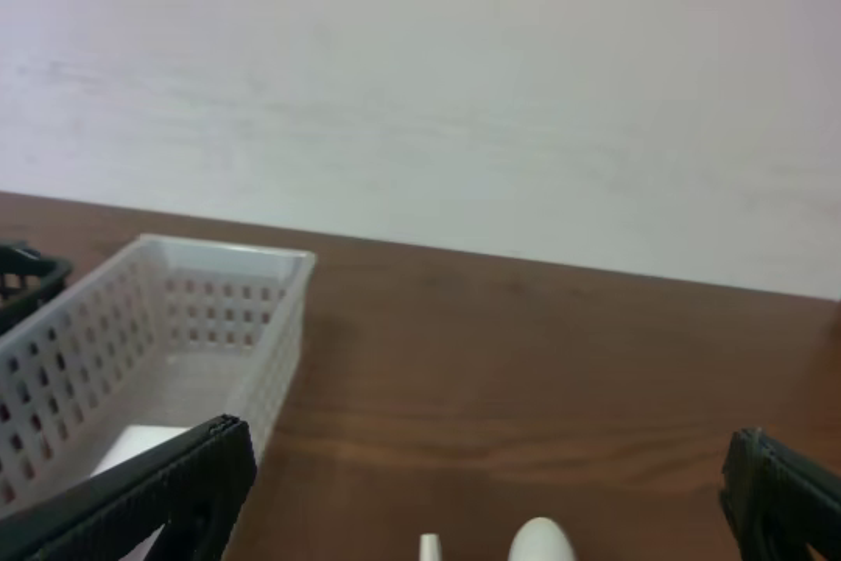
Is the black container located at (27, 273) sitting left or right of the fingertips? left
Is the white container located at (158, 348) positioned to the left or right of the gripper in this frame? left
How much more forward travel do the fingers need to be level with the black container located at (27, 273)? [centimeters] 21.3
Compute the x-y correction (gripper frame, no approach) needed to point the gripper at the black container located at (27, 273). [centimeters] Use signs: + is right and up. [-28.8, -5.6]
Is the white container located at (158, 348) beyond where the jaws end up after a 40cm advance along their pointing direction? nope
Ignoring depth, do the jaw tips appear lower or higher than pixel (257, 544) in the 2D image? higher
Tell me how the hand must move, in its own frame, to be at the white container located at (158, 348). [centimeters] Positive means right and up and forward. [-24.8, -13.4, 24.9]
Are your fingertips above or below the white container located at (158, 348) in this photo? below
